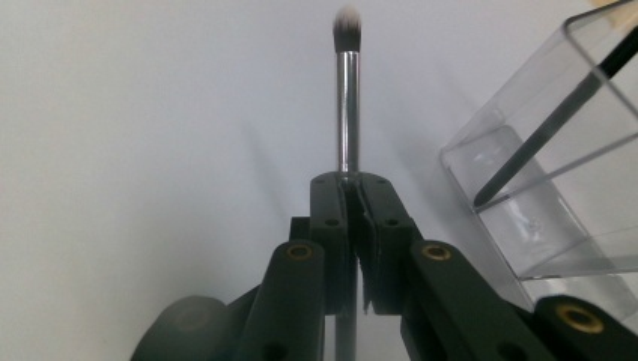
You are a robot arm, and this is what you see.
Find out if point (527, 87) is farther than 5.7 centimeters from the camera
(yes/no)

yes

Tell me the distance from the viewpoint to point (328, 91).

~21.2 centimeters

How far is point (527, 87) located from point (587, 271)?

~8.0 centimeters

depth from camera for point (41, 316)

~15.6 centimeters

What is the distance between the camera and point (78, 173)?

~18.1 centimeters

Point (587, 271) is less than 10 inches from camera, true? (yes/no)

yes

